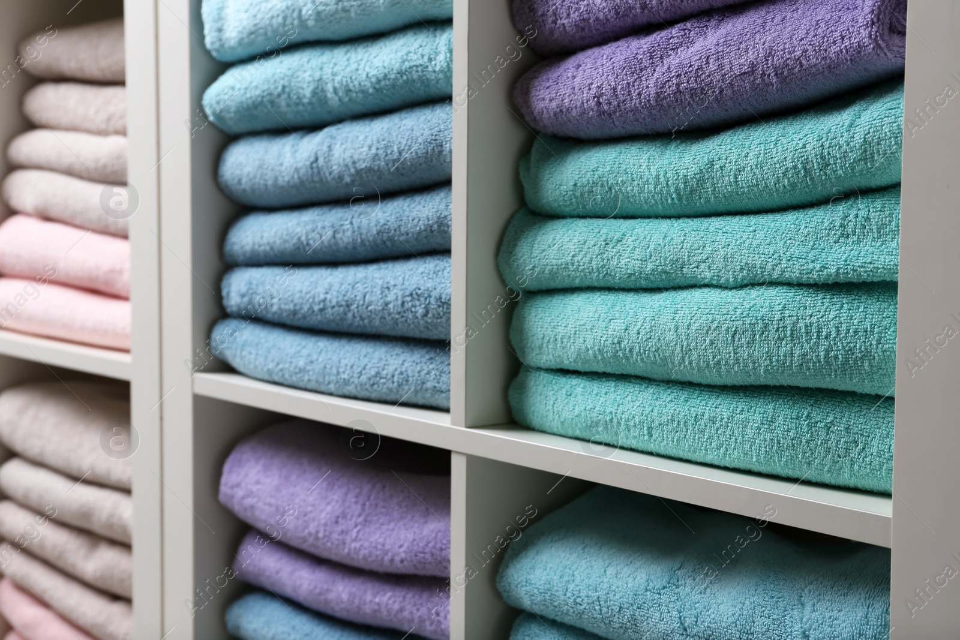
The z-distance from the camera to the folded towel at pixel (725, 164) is 75 centimetres.
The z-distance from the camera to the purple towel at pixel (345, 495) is 102 centimetres.
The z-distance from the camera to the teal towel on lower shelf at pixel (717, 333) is 75 centimetres.
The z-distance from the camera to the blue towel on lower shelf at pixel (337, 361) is 99 centimetres.
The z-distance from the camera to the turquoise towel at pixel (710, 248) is 76 centimetres.
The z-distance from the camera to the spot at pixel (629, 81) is 79 centimetres.
